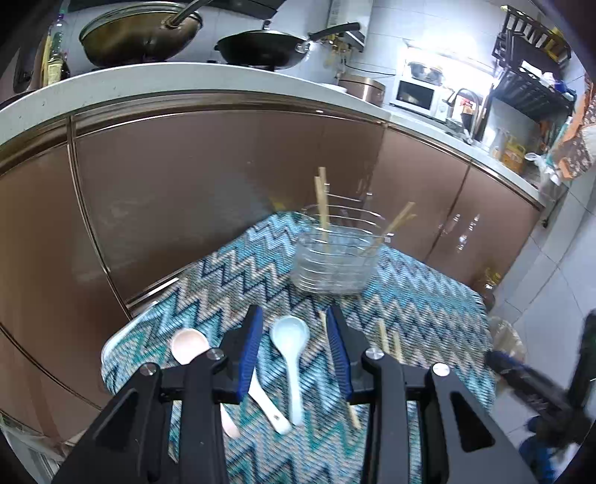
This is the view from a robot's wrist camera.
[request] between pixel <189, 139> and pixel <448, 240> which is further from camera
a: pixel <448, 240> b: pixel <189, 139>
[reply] a
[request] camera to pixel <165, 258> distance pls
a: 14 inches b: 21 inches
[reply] a
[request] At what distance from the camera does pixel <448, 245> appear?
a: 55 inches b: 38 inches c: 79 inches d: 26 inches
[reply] b
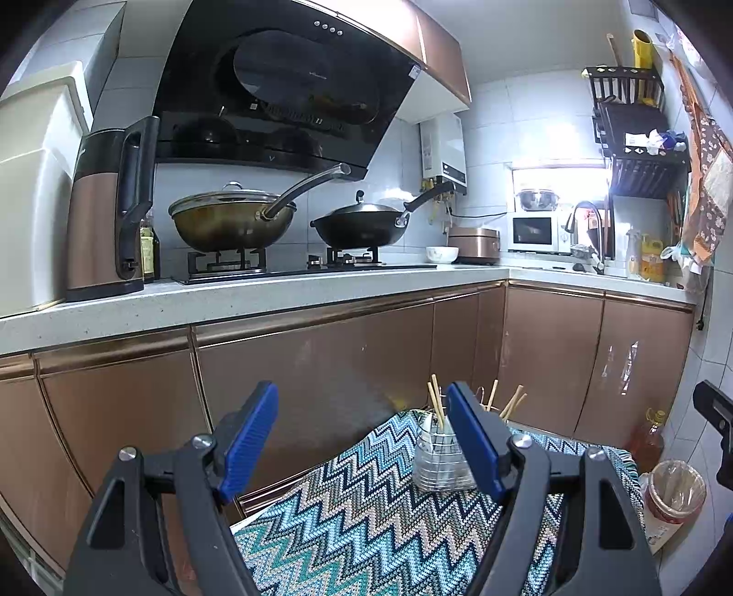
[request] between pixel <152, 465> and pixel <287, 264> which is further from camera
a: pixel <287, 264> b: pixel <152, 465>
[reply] a
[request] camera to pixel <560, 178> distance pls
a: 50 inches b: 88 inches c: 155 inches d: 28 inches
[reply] a
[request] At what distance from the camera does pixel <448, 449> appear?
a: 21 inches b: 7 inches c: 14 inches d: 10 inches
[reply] c
